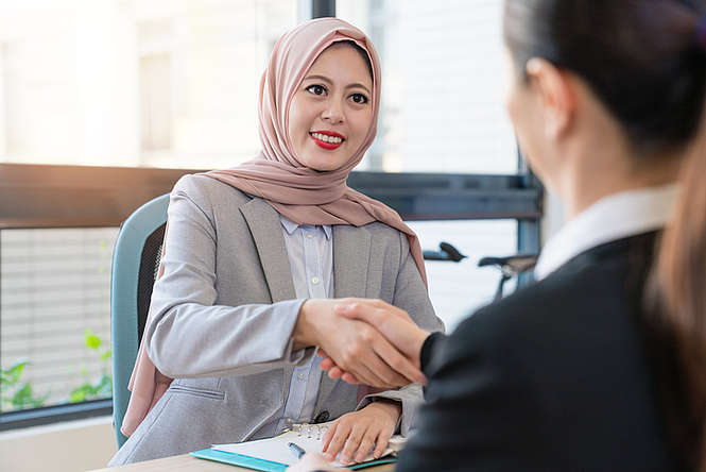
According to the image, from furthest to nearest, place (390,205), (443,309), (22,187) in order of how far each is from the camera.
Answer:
(443,309)
(390,205)
(22,187)

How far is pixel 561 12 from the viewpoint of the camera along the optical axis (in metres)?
0.69

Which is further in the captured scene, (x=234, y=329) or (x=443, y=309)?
(x=443, y=309)

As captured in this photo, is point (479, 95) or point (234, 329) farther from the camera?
point (479, 95)

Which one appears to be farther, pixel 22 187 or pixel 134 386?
pixel 22 187

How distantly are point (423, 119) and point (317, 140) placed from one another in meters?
2.03

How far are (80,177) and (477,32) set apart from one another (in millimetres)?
2162

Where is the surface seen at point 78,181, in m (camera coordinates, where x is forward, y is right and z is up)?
(2.37, -0.80, 0.16)

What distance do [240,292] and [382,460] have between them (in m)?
0.45

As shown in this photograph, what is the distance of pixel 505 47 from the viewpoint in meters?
0.80

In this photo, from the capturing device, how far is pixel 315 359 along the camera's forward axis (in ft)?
4.97

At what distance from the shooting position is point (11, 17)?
232 centimetres

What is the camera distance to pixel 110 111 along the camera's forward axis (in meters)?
2.50

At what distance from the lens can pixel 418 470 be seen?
0.67 metres

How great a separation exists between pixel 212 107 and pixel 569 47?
2189mm

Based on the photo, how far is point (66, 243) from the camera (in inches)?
97.6

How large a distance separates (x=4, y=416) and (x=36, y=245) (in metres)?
0.52

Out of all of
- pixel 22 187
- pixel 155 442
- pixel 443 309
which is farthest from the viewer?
pixel 443 309

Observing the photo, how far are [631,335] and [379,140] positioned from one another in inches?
112

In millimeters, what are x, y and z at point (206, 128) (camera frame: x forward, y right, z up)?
(2740, -493, 363)

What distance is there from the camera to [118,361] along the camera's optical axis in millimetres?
1571

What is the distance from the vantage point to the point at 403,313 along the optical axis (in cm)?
121

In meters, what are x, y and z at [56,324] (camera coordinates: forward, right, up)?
(2.52, -0.92, -0.27)
